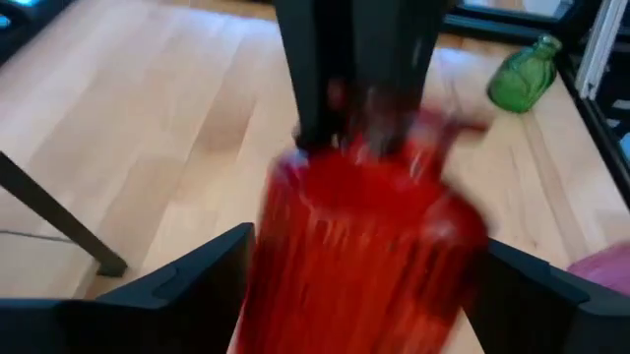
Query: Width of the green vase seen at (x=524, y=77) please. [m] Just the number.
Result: 0.059
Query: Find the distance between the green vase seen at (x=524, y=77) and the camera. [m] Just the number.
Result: 0.384
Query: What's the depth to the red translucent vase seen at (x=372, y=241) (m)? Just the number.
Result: 0.066
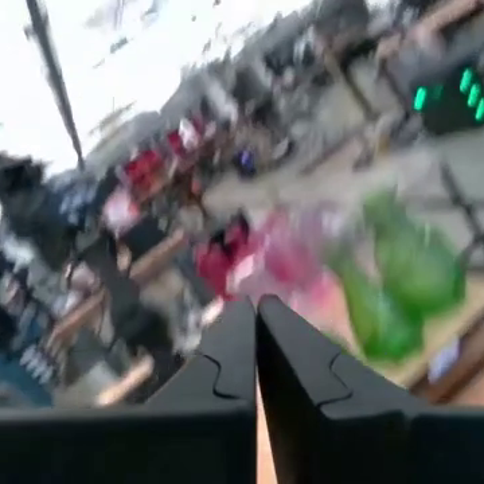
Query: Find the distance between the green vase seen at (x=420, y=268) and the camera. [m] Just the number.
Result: 0.410
